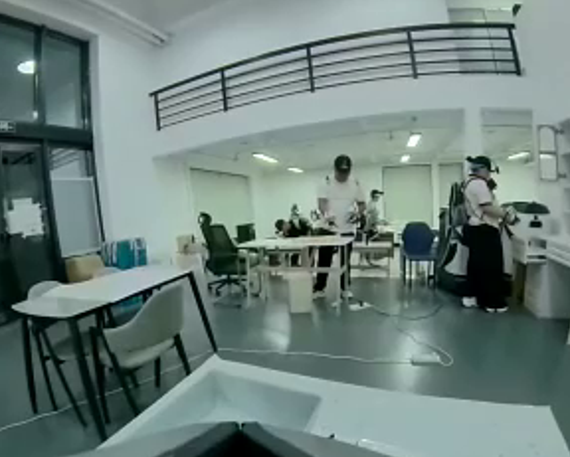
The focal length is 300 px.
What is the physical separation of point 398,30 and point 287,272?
3560 millimetres

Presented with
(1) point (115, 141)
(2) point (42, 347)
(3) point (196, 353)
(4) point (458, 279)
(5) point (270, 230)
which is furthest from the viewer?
(5) point (270, 230)

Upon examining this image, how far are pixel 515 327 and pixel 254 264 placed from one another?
2735mm

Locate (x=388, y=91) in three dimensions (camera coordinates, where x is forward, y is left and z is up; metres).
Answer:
(3.858, -1.389, 1.825)

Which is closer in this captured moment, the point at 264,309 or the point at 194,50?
the point at 264,309

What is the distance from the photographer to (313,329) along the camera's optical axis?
2540 millimetres

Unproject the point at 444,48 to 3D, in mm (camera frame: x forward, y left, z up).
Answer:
(3630, -2146, 2438)

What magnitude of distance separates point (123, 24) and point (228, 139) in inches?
101.28

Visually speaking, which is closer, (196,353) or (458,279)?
(196,353)

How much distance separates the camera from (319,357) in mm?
2039

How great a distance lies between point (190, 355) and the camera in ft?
6.77

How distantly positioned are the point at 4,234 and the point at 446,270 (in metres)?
5.13

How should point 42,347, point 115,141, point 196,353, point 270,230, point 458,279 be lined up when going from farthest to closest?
1. point 270,230
2. point 115,141
3. point 458,279
4. point 196,353
5. point 42,347

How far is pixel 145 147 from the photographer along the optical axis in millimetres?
4547

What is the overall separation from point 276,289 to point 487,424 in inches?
133.33

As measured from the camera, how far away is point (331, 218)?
331.5cm

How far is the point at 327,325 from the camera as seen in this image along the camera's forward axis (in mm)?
2611

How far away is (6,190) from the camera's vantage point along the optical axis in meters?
2.78

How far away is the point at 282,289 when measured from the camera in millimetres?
3704

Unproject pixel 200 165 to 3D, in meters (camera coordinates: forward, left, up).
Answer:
(5.361, 1.520, 1.192)

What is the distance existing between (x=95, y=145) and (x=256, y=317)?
11.140ft

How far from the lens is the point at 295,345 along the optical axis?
224.1 centimetres

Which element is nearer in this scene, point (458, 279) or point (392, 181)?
point (458, 279)
